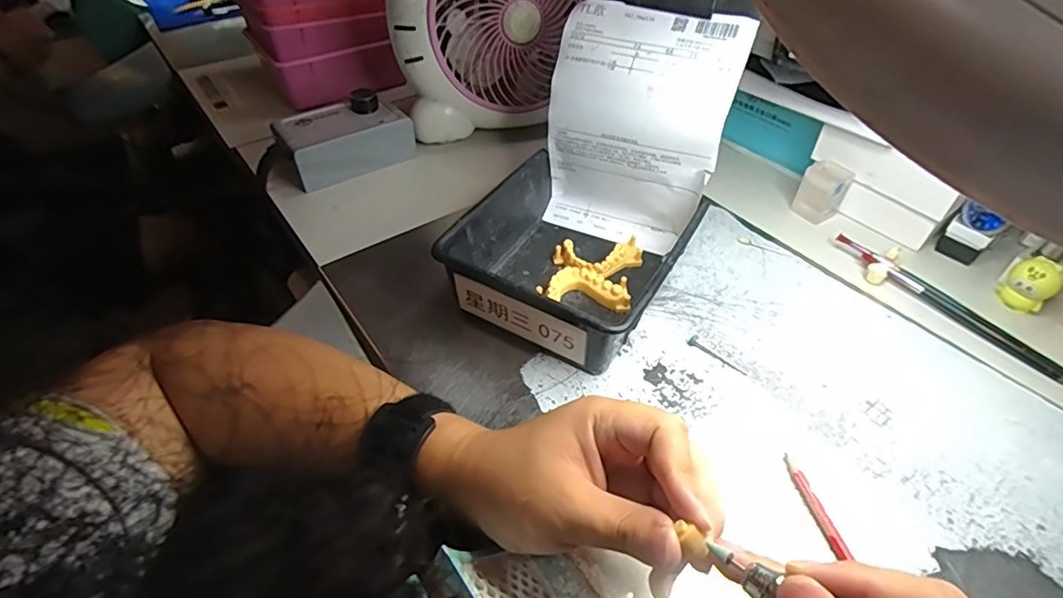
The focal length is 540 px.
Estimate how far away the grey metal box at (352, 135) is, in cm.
59.1
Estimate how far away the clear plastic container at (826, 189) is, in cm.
54.1
